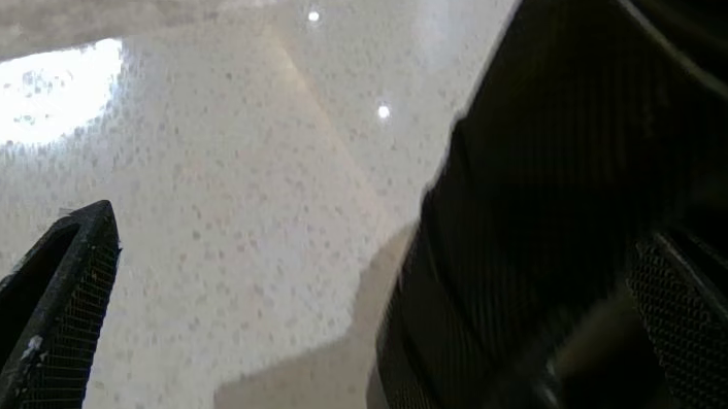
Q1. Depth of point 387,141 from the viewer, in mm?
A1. 307 mm

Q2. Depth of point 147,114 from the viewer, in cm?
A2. 30.7 cm

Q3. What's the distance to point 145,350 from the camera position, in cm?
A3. 22.6 cm

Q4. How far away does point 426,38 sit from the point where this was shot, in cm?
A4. 36.5 cm

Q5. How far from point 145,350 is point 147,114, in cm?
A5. 12.5 cm

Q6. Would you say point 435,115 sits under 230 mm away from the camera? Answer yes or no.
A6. no

